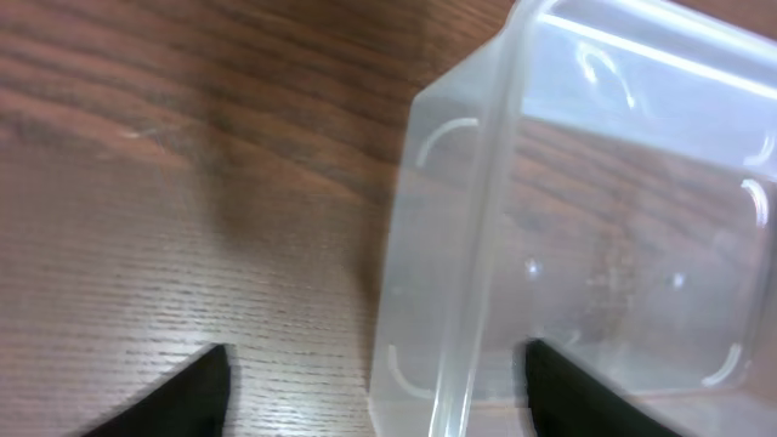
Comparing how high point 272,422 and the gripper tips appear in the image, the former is lower.
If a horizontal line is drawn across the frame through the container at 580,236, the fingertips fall below it.
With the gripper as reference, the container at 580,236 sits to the right.
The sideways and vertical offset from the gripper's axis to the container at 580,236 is 11.2 centimetres to the right and 3.9 centimetres down.
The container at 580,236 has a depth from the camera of 23.2 centimetres.
